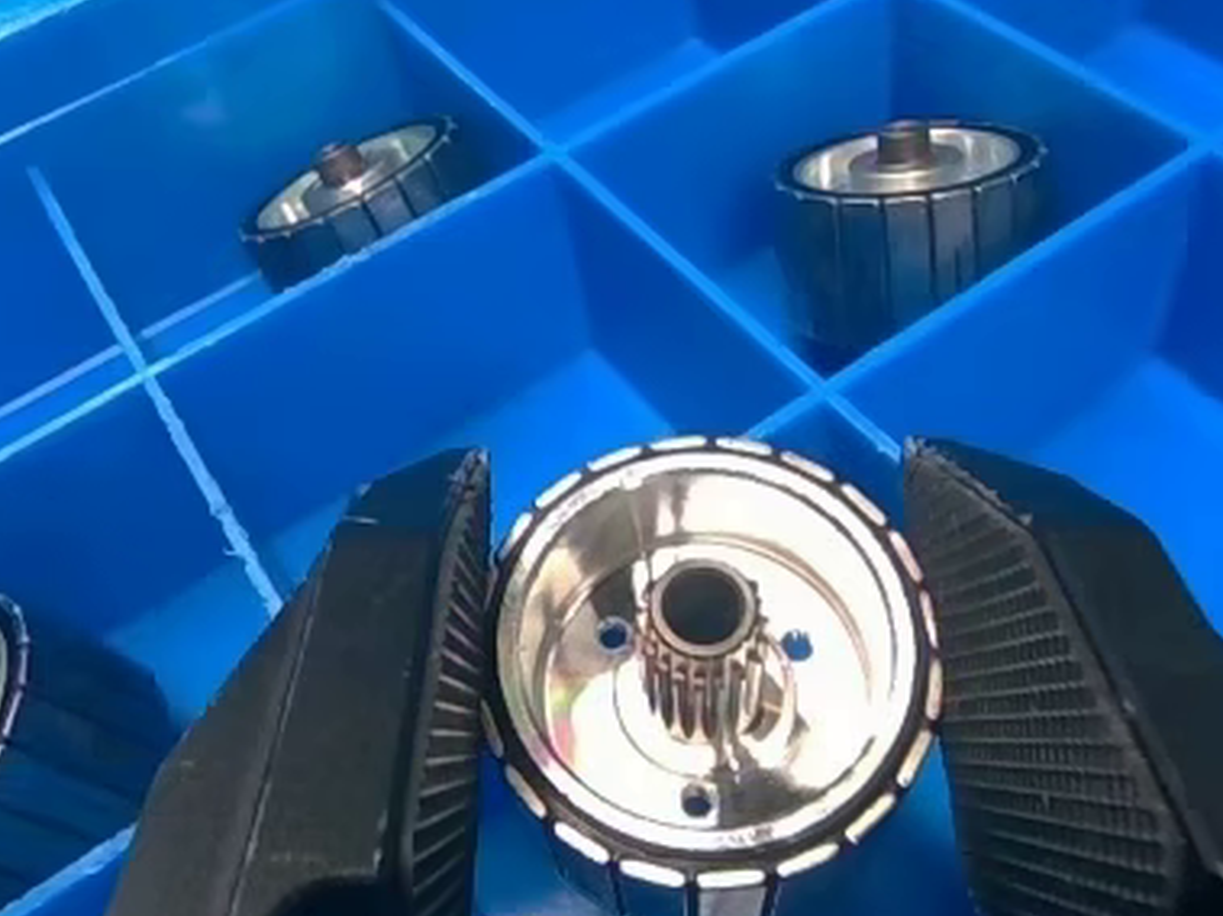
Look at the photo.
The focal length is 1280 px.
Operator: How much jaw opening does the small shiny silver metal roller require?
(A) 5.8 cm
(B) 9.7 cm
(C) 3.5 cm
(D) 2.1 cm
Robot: (C)
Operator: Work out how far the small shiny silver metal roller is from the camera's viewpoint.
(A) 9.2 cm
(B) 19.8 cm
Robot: (A)
